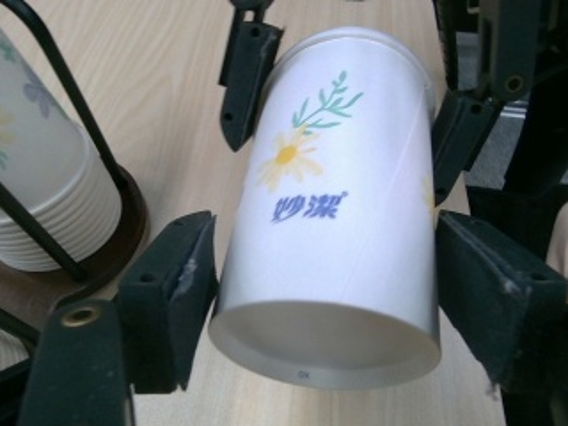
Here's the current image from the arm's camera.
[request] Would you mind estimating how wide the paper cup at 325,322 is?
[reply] 4.1 cm
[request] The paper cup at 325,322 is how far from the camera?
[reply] 7.0 cm
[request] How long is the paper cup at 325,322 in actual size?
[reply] 8.4 cm
